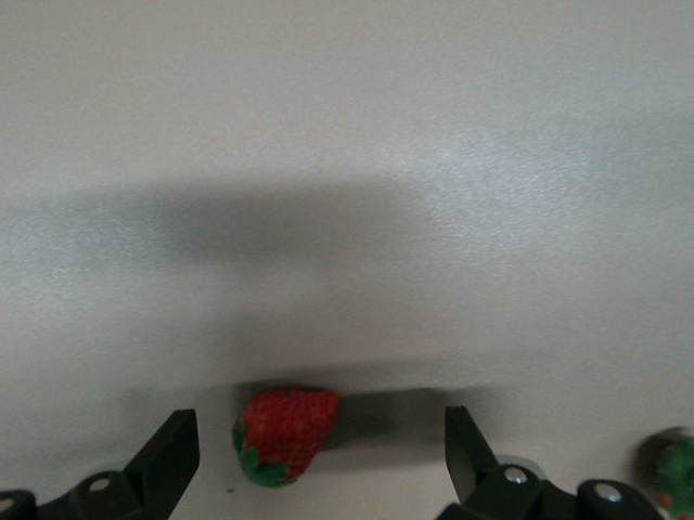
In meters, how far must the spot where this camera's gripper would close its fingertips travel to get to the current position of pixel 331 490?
0.031

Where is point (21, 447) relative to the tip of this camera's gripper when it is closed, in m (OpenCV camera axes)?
(-0.120, 0.015, 0.002)

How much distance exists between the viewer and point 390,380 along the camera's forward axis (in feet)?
0.518

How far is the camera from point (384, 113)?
0.145 m

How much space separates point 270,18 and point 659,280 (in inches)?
6.48

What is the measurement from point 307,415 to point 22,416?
4.57 inches

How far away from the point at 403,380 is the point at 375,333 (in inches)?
0.84

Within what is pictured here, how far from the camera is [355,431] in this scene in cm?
16.2

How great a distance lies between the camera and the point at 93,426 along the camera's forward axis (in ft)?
0.537

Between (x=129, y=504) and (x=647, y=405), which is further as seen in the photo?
(x=647, y=405)

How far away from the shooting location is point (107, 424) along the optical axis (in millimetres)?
163

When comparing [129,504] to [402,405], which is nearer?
[129,504]

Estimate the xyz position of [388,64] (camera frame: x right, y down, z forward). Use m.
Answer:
(0.013, -0.067, 0.142)

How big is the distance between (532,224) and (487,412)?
72mm

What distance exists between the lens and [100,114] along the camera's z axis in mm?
148

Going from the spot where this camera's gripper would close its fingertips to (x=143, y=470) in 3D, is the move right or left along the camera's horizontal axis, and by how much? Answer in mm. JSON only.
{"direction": "left", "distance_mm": 45}

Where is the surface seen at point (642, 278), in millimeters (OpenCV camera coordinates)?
(105, 6, 149)

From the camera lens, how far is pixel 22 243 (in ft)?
0.509

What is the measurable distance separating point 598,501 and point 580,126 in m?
0.115

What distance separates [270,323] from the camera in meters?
0.156

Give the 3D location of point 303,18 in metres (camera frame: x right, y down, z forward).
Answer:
(-0.016, -0.082, 0.141)

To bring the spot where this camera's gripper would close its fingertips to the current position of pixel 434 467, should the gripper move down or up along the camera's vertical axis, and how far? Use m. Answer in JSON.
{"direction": "down", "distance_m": 0.020}

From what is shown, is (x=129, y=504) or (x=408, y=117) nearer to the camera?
(x=129, y=504)

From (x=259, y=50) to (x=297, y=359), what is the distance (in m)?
0.111

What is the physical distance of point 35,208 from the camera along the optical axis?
15.3 cm
